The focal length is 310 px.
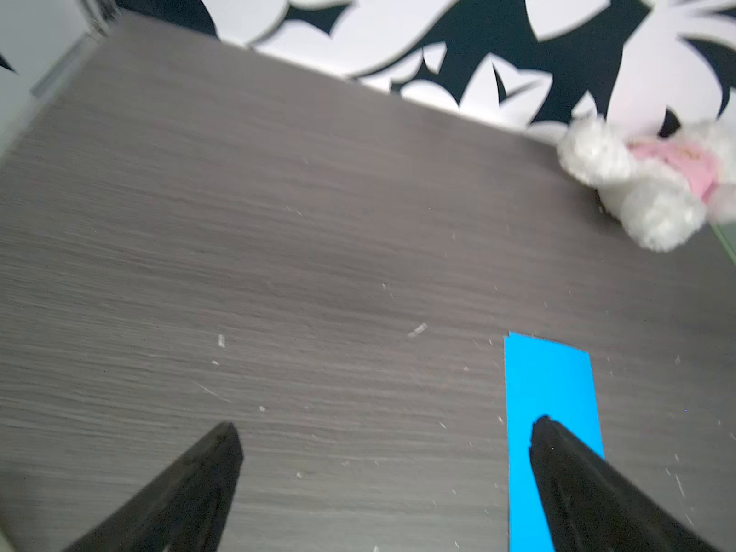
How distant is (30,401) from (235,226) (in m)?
0.200

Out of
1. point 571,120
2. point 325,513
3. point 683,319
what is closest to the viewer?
point 325,513

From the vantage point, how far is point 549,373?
0.332m

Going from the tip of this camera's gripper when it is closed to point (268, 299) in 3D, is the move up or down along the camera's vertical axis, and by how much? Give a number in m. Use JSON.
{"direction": "up", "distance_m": 0.027}

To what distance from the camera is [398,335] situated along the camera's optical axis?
0.319 meters

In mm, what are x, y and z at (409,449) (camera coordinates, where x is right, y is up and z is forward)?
(38, -146, 280)

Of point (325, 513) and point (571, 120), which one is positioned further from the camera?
point (571, 120)

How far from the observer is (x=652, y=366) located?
0.360 meters

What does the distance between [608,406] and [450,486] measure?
203 mm

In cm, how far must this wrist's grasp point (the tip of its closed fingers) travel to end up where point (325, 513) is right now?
20.6

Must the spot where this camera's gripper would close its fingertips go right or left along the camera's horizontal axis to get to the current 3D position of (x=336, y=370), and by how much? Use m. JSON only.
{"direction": "left", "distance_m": 0.034}

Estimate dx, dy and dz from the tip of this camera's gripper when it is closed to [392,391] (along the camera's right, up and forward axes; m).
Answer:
(0.019, -0.055, 0.200)

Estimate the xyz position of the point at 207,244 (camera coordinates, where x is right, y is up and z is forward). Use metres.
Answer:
(-0.163, 0.031, 0.321)

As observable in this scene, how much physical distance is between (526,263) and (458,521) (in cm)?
27.4

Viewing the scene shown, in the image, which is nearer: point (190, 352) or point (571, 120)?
point (190, 352)

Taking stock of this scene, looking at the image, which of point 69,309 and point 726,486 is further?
point 726,486

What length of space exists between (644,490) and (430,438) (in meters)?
0.228

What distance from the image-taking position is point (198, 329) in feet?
0.943

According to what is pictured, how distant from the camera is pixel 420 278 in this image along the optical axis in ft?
1.147

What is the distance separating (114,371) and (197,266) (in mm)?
103

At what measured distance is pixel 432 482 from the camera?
0.896 feet

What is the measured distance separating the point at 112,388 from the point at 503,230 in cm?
43.5

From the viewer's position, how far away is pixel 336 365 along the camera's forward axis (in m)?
0.296

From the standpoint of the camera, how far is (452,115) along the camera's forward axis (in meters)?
0.488

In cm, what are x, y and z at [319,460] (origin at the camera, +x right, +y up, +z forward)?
(-4.0, -14.5, 26.5)

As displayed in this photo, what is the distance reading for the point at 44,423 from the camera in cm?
24.4

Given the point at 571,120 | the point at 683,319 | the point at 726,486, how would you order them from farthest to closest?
the point at 571,120 → the point at 683,319 → the point at 726,486
